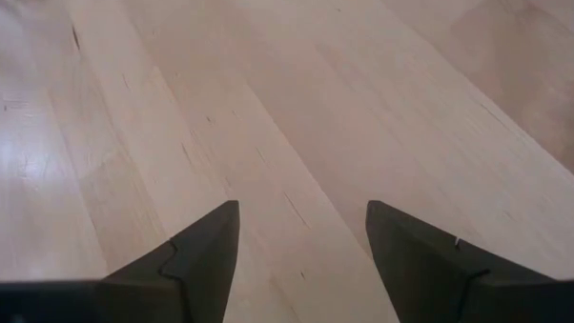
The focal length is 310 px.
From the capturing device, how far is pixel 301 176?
0.553 feet

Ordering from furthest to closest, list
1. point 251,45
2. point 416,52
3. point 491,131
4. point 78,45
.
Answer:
point 78,45
point 251,45
point 416,52
point 491,131

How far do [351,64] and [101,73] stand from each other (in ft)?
0.627

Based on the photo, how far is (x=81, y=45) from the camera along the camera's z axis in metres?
0.254

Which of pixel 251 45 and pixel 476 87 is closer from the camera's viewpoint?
pixel 476 87

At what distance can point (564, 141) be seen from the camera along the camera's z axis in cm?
13.7

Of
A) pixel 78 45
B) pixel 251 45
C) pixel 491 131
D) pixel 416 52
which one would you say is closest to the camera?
pixel 491 131

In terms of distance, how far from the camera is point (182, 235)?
0.240 feet

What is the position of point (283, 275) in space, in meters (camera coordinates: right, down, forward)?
(-0.002, 0.059, 0.158)

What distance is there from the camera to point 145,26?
0.236m

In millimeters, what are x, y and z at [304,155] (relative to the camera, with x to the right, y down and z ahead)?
(10, -3, 171)

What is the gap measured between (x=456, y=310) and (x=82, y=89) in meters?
0.278

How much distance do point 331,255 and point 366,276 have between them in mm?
19

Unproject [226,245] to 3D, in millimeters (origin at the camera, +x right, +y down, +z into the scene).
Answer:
(-16, 22, 81)

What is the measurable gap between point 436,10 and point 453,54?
0.093ft

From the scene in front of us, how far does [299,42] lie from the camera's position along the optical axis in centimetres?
19.0

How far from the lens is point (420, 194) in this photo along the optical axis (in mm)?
149

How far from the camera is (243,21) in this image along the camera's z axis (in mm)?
207

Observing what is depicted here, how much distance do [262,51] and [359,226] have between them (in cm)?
12.1

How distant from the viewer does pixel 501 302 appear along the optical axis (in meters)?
0.053

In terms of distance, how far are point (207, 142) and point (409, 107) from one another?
0.118 m

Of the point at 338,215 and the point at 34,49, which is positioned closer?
the point at 338,215

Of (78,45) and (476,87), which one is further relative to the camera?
(78,45)
